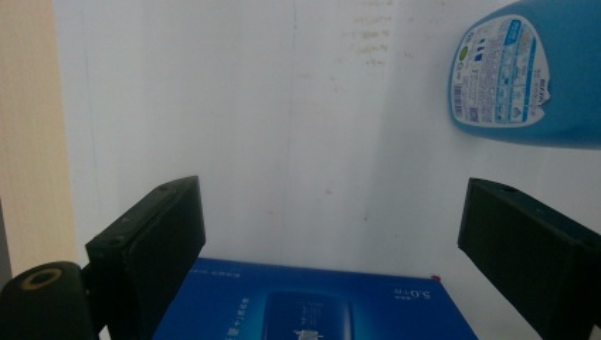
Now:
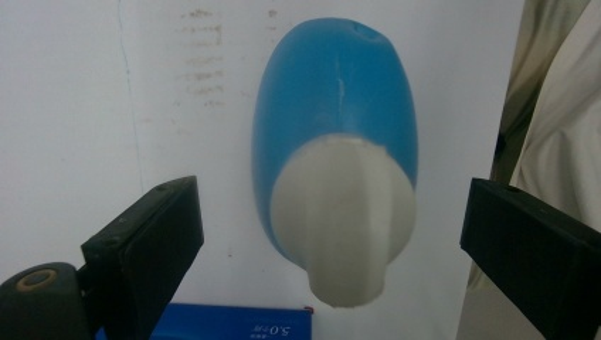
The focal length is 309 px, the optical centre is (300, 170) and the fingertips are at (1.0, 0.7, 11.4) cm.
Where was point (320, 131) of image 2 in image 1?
out of view
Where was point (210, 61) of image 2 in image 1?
[378, 20]
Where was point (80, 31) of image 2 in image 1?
out of view
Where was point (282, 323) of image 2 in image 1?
[420, 288]
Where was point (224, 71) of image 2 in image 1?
[391, 31]
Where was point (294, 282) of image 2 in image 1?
[426, 249]
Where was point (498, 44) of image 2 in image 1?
out of view
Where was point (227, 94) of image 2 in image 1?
[390, 53]
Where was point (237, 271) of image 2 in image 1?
[370, 235]
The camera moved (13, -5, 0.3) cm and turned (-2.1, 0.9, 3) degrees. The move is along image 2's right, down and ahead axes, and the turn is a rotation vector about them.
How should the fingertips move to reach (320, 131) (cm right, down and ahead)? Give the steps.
In image 1: out of view, so can't triangulate
Depth ≈ 10.3 cm
Right of the camera = (x - centre x) × depth / focal length = (320 - 300) × 10.3 / 309 = 0.7 cm
Down from the camera = (y - centre y) × depth / focal length = (131 - 170) × 10.3 / 309 = -1.3 cm
From the fingertips = (right, down, depth) - fingertips = (0.7, -1.3, 10.3) - (1.0, 0.7, 11.4) = (-0.3, -2.0, -1.1) cm
Between the fingers? no
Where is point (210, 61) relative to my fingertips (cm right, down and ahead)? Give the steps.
In image 1: (378, 20)
Lens distortion: small
Corrected for the turn = (378, 20) rotated by (2.1, -0.9, -3) degrees = (366, 2)
Disparity in x = 366 - 210 = 156 px
Pixels from centre = 366 - 300 = 66 px
Depth = (focal length × move right - pixels from centre × move ahead) / disparity = (309 × 13 - 66 × 0.3) / 156 = (4017 - 19.8) / 156 = 3997.2 / 156 = 25.6 cm
Right of the camera = (x - centre x) × depth / focal length = (210 - 300) × 25.6 / 309 = -7.5 cm
Down from the camera = (y - centre y) × depth / focal length = (61 - 170) × 25.6 / 309 = -9.0 cm
From the fingertips = (right, down, depth) - fingertips = (-7.5, -9.0, 25.6) - (1.0, 0.7, 11.4) = (-8.5, -9.7, 14.2) cm
Between the fingers? no
